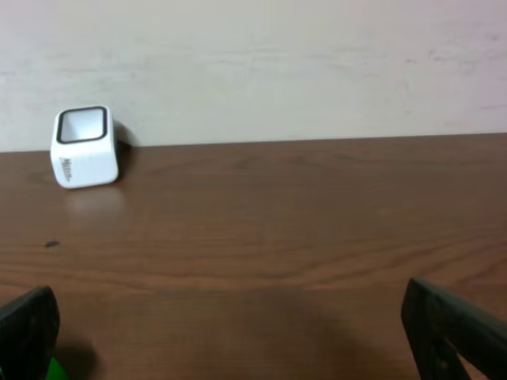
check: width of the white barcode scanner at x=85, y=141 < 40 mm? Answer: no
